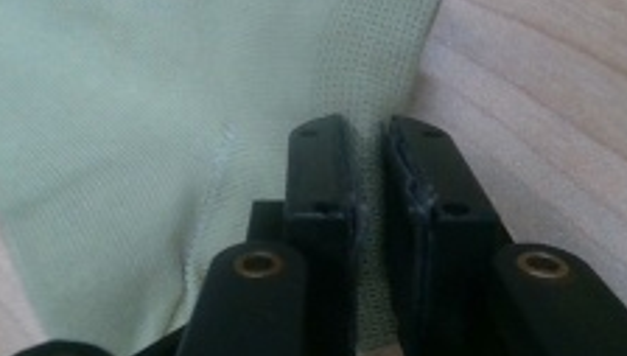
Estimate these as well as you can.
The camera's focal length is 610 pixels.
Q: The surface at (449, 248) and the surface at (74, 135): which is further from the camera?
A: the surface at (74, 135)
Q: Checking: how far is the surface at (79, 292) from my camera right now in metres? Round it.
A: roughly 0.10 m
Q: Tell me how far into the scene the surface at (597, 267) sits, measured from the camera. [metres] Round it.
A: roughly 0.11 m
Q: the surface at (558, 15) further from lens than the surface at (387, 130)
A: yes
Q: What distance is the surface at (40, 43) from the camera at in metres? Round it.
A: roughly 0.12 m
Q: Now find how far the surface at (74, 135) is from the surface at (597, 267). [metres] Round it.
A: roughly 0.10 m
